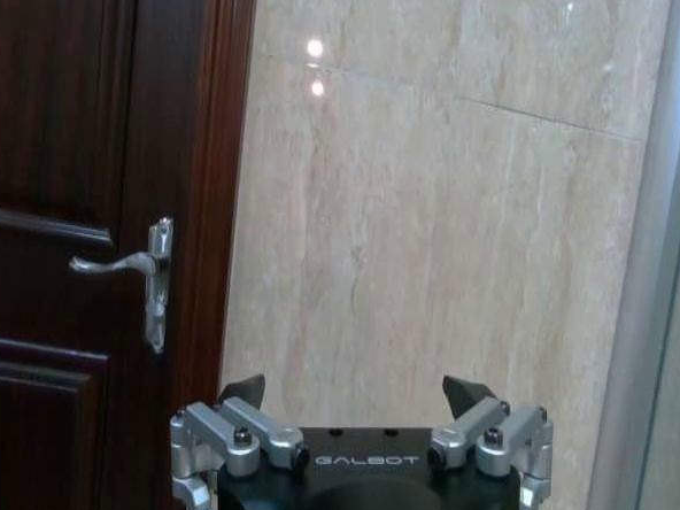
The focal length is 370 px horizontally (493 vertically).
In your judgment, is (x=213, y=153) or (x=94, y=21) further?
(x=94, y=21)

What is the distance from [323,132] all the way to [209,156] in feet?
0.449

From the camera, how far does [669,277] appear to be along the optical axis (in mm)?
463

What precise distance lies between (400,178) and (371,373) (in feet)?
0.628

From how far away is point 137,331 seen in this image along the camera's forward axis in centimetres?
55.4

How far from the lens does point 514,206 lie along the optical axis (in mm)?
481

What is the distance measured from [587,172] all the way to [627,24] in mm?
146

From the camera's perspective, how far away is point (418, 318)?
18.93 inches

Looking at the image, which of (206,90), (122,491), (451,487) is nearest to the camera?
(451,487)

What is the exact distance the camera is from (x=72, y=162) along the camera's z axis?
53.5 cm

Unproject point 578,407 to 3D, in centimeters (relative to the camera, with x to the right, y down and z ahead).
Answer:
(32.7, 15.6, 50.6)

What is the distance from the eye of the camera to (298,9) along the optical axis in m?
0.448

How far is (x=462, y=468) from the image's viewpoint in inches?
5.02

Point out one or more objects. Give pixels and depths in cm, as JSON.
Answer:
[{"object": "beige wall", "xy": [447, 211], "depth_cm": 47.5}]

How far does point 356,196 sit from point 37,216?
471 mm

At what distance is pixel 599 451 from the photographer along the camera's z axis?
0.503 m

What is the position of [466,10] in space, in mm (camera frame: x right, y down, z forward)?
(157, -226, 462)

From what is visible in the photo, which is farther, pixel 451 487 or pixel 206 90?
pixel 206 90
